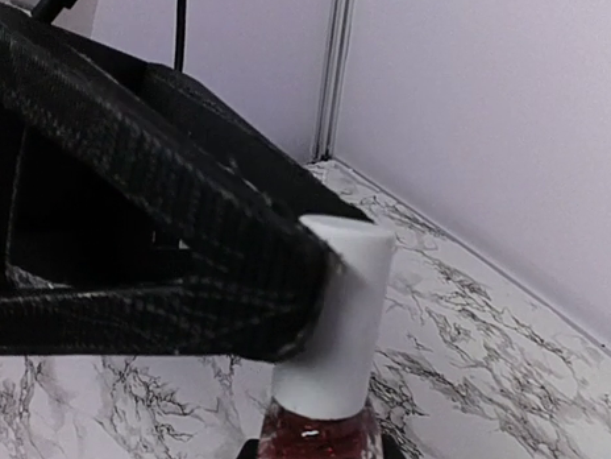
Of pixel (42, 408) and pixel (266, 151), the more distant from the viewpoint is pixel (42, 408).
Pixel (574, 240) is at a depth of 55.1 cm.
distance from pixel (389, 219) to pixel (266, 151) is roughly 63.7 cm
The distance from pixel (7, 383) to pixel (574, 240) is 71.0 cm.
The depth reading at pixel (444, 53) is 66.2 cm.
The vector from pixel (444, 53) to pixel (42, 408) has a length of 71.7 cm.
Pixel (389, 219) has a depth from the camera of 72.3 cm.
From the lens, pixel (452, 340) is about 50.5 cm away.
